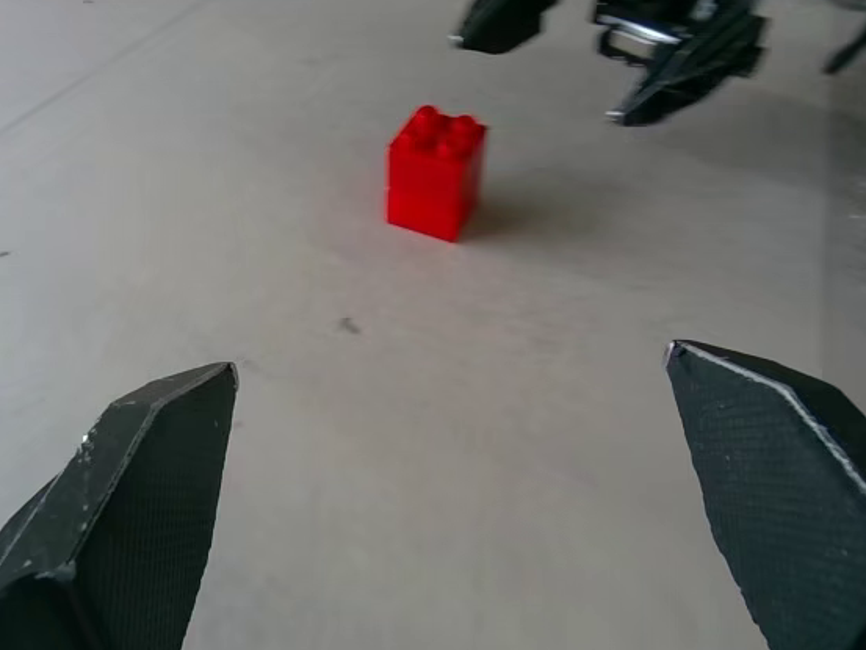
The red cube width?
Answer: Close to 3.9 cm.
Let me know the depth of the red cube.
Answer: Depth: 23.4 cm.
